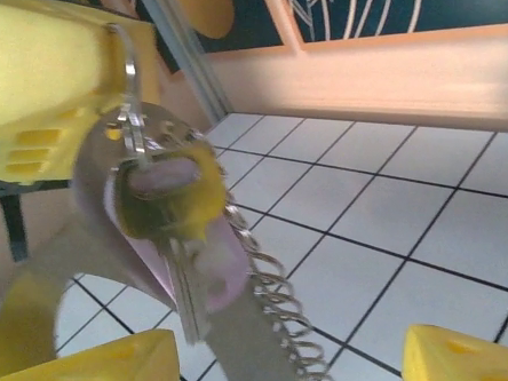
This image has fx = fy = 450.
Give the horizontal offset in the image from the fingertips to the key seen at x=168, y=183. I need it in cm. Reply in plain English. Just about 2.7 cm to the left.
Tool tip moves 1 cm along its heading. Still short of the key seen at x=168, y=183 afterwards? yes
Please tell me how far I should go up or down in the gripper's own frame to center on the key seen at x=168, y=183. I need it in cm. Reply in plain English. I'd say 2.7 cm up.
